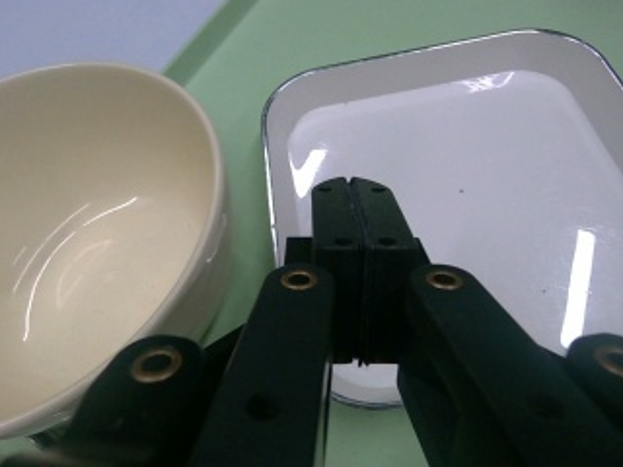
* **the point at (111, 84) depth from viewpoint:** 6.0 in
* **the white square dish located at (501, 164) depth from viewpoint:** 7.3 in
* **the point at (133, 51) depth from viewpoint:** 10.3 in
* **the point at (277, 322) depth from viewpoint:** 2.6 in
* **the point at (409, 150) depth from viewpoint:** 7.7 in
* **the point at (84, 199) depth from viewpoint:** 7.6 in
